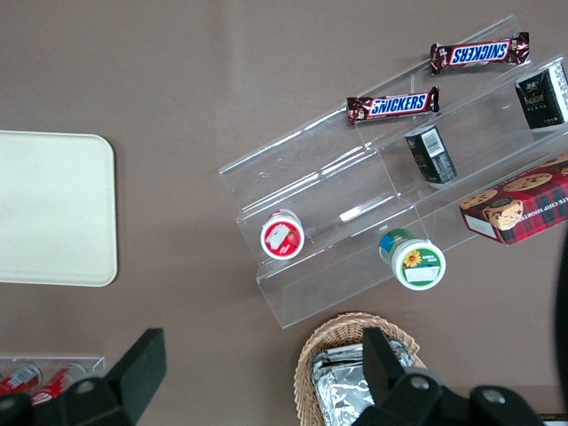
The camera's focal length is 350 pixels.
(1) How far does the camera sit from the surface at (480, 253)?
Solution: 58.5 cm
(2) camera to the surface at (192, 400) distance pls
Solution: 64.3 cm
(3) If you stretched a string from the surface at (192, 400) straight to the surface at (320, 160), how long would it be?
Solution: 48.9 cm
